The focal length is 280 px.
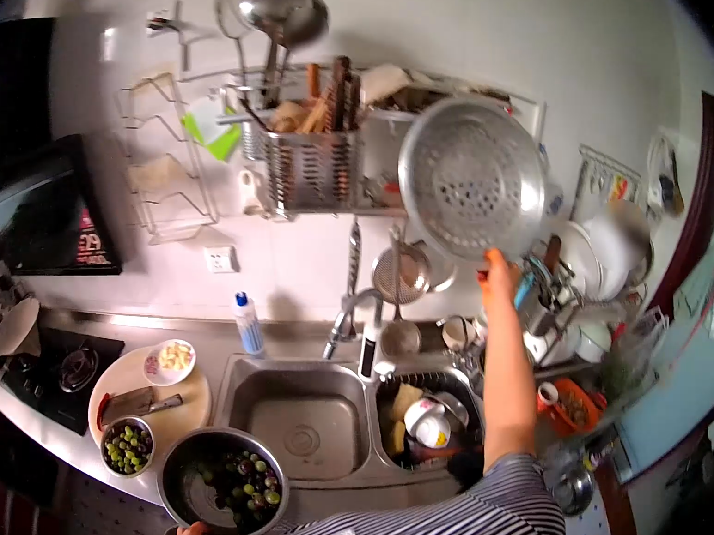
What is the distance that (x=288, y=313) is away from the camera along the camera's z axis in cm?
87.4

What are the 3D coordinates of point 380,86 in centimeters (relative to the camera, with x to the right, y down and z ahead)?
(4.3, -29.5, 39.4)

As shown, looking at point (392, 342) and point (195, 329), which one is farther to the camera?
point (195, 329)

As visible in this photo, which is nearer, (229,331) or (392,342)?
(392,342)

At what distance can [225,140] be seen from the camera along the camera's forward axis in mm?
541

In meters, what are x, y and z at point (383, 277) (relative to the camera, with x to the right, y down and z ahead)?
(0.060, 0.021, 0.632)

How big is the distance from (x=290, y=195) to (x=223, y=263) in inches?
15.27

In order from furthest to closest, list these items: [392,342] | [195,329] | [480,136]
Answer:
[195,329], [392,342], [480,136]

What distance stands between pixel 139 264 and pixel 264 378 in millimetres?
535

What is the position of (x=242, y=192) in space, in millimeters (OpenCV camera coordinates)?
(-275, -183, 631)

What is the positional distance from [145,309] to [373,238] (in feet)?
2.524

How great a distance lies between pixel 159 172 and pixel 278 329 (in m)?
0.608

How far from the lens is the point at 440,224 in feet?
1.502

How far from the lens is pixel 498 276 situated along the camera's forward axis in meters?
0.401

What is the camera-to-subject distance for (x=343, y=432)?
91.5 centimetres

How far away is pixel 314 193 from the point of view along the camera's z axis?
460mm

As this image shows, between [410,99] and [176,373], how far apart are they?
88.7 cm

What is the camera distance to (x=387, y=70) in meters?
0.397

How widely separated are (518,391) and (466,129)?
42.2 cm

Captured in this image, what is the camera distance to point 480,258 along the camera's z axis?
0.467 metres

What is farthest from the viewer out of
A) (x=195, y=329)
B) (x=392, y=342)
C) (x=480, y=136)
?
(x=195, y=329)

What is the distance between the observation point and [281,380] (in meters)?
0.833
